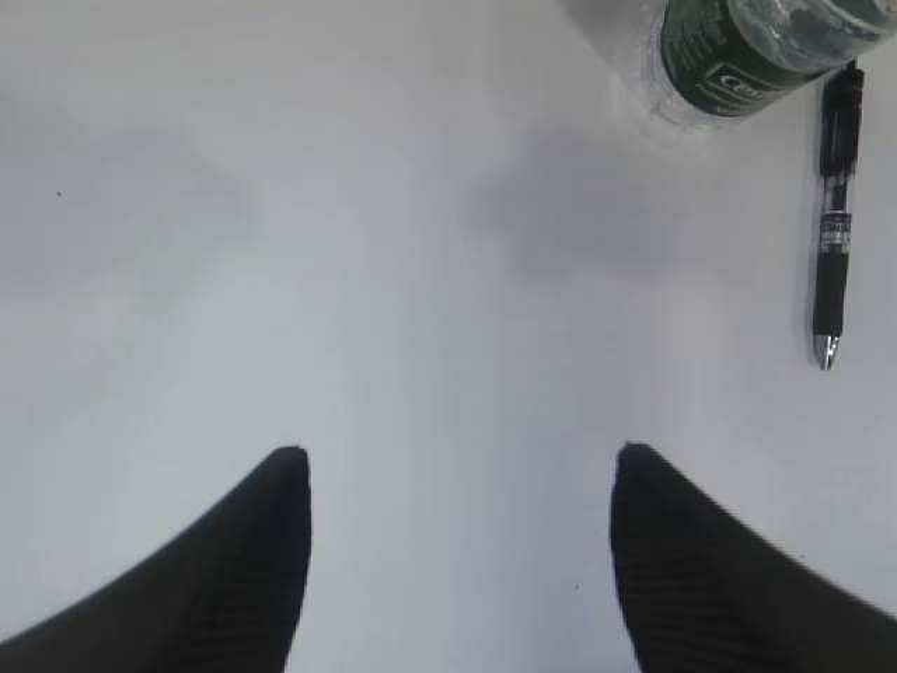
How far laterally do the gripper fingers have to travel to be aligned with the pen? right 177 mm
side-to-side offset of the bottle from fingertips right 97 mm
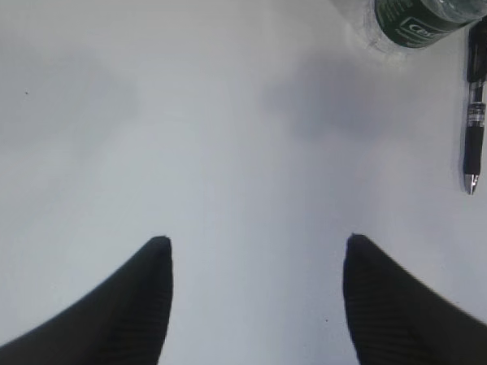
How far laterally do the gripper fingers have to travel to be aligned with the bottle? right 98 mm
side-to-side offset of the pen from fingertips right 177 mm
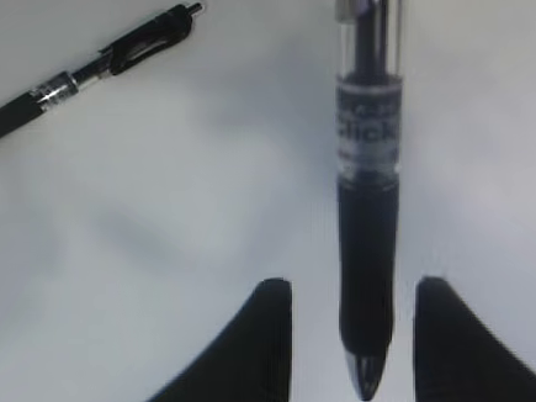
How far laterally do the gripper fingers have to travel to be aligned with the pen seen at (x=168, y=28)? left 90 mm
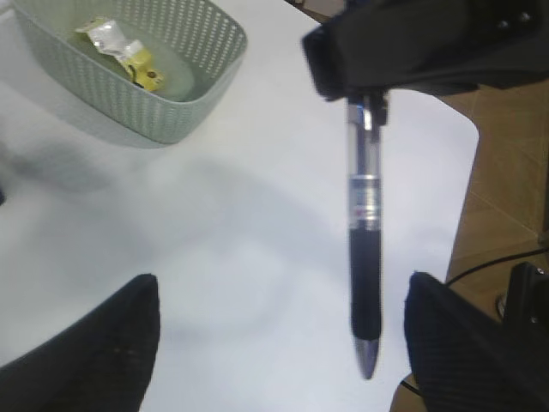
How far laterally do the gripper fingers have to travel to be aligned with the pen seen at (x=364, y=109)? right 26 mm
